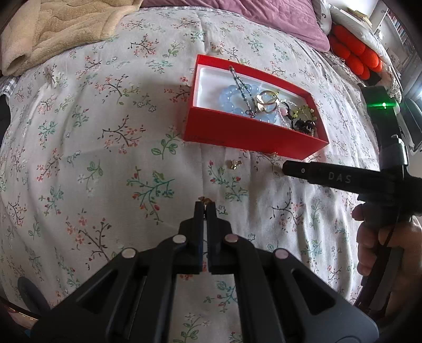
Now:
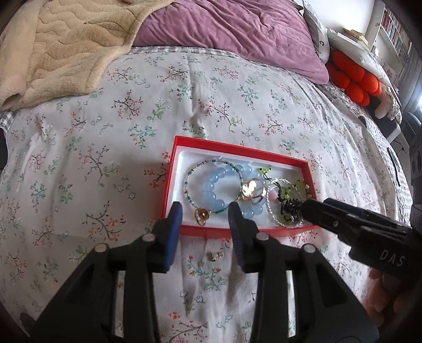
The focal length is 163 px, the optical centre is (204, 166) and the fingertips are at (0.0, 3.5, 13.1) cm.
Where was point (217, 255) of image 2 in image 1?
[237, 163]
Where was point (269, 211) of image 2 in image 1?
[282, 120]
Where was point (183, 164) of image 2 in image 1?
[204, 77]
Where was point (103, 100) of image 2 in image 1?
[119, 43]
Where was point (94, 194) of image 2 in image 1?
[112, 111]
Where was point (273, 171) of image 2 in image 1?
[281, 95]
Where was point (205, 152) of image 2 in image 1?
[223, 71]
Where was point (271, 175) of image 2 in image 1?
[279, 97]
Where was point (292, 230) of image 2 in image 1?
[307, 137]
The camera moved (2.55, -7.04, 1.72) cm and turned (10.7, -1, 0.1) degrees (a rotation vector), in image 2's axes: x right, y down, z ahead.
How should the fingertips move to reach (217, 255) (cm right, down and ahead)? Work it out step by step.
Same point in image 1: (237, 163)
Lens distortion: too large to triangulate
Estimated depth ≈ 16.5 cm
Right of the camera ≈ 1.5 cm
Down from the camera ≈ 10.2 cm
Offset = (right, down, depth) - fingertips = (1.5, 10.2, 16.5) - (0.0, 3.5, 13.1) = (1.5, 6.7, 3.4) cm
Is that point where the fingertips would close? no
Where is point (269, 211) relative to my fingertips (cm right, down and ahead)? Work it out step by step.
Same point in image 1: (282, 120)
Lens distortion: too large to triangulate
Estimated depth ≈ 16.5 cm
Right of the camera ≈ 7.2 cm
Down from the camera ≈ 5.0 cm
Offset = (right, down, depth) - fingertips = (7.2, 5.0, 16.5) - (0.0, 3.5, 13.1) = (7.2, 1.5, 3.4) cm
Is that point where the fingertips would close? no
